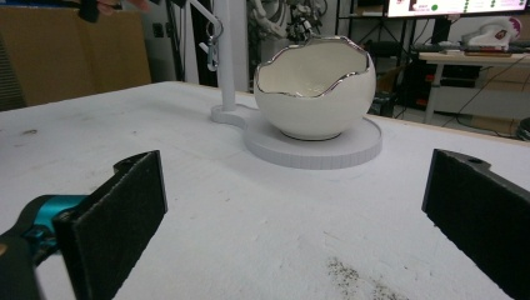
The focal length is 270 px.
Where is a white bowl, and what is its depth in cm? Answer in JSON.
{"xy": [315, 81], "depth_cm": 35.1}
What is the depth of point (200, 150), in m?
0.317
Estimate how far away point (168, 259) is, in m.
0.171
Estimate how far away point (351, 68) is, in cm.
30.7
